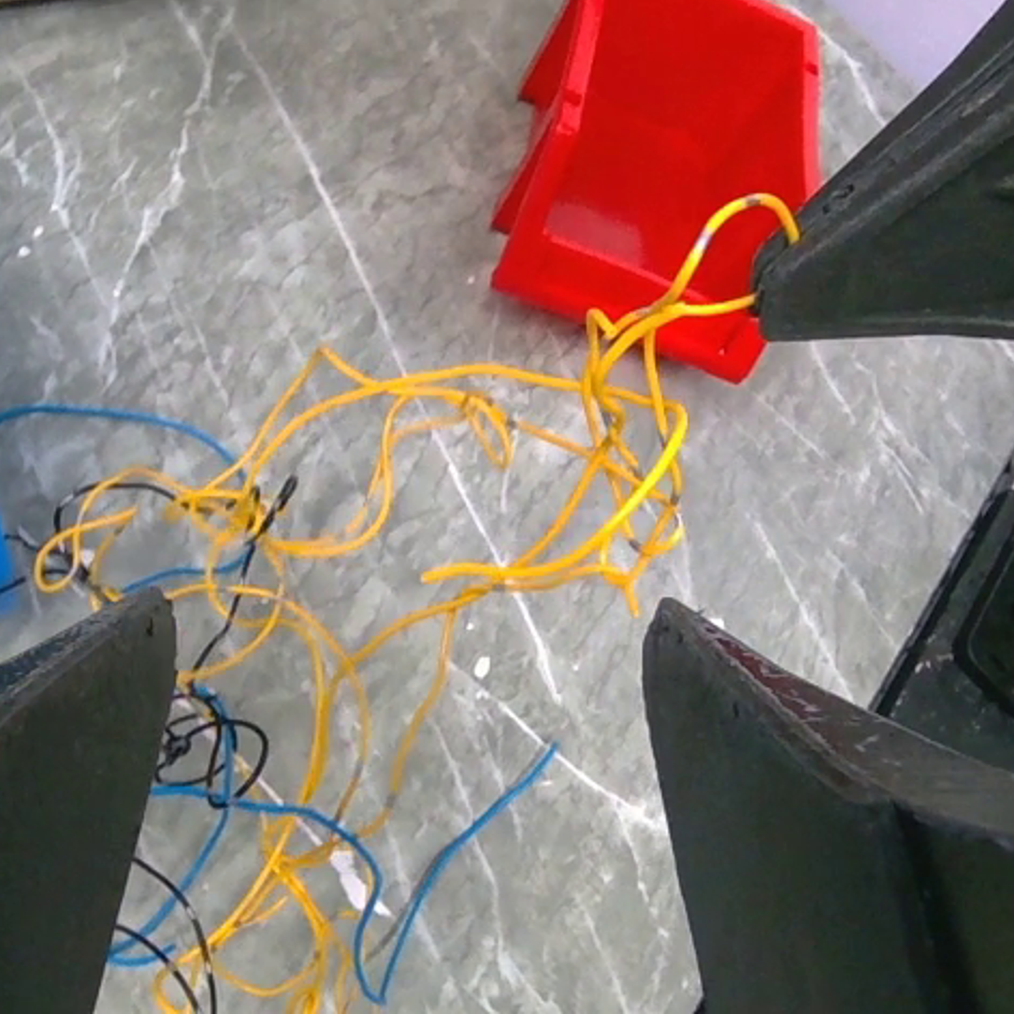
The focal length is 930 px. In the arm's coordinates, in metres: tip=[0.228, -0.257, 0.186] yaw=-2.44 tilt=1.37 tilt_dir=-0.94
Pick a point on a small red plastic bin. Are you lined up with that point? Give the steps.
Small red plastic bin: at (656, 155)
Spot straight below the gripper: (243, 789)
Error right in the image ≈ 0.172 m
Error up in the image ≈ 0.329 m
Image right, in the arm's axes = (cos(yaw), sin(yaw)) = (cos(-2.44), sin(-2.44)) = (-0.764, -0.645)
Image up, in the arm's axes = (-sin(yaw), cos(yaw)) = (0.645, -0.764)
Move = error right · image right + error up · image up = 0.172 · (-0.764, -0.645) + 0.329 · (0.645, -0.764) = (0.081, -0.362) m
Target = tip + move = (0.228, -0.257) + (0.081, -0.362) = (0.309, -0.619) m
Distance to move = √(0.081² + (-0.362)²) = 0.371 m
Lined up (within 0.02 m)? 0.371 ≥ 0.02, so no
